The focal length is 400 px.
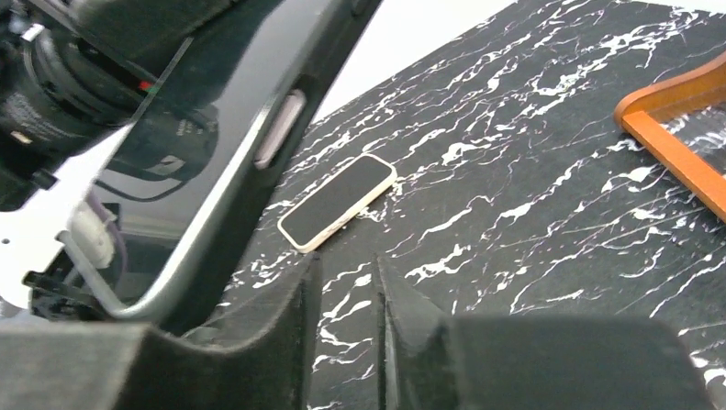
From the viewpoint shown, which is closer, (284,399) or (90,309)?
(284,399)

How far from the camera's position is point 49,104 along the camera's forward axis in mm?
193

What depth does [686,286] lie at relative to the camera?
275 mm

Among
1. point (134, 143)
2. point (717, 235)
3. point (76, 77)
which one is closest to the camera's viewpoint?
point (134, 143)

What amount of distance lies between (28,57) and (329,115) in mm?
494

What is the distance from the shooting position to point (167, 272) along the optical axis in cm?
7.8

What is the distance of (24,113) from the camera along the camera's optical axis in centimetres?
20.0

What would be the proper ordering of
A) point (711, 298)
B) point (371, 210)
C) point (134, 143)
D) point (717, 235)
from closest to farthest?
point (134, 143)
point (711, 298)
point (717, 235)
point (371, 210)

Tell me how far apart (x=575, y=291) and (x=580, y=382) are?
315 mm

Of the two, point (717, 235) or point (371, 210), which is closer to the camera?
point (717, 235)

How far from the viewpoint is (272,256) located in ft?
1.559

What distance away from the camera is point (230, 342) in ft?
0.222

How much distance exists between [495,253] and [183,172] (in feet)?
1.025

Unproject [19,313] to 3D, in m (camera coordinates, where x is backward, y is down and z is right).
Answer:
(-0.599, 0.165, -0.523)

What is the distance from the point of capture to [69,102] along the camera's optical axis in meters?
0.191

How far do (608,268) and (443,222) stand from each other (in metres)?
0.151

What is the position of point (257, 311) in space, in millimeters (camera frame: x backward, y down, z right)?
(-89, 24, -24)

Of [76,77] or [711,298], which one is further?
[711,298]

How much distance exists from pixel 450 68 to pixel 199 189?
0.595m

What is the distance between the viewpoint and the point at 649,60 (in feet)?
1.482

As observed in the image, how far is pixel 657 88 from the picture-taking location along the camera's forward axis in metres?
0.361

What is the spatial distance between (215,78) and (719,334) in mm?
323

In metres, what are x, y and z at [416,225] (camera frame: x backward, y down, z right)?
(-0.417, 0.021, 0.056)
